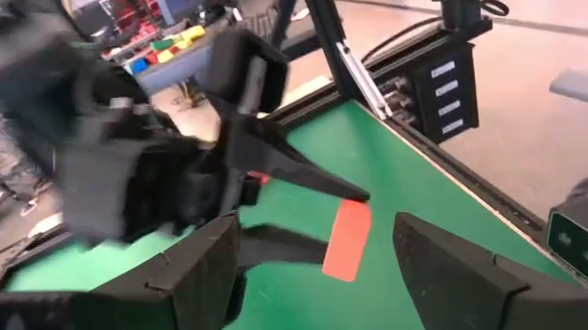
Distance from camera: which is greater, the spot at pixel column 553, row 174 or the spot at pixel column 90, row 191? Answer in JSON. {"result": "spot at pixel column 553, row 174"}
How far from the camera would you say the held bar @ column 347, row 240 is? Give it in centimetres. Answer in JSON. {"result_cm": 16.1}
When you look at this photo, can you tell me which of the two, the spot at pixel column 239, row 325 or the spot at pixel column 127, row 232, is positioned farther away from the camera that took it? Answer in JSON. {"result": "spot at pixel column 239, row 325"}
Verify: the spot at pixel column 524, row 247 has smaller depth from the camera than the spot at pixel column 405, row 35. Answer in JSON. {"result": true}
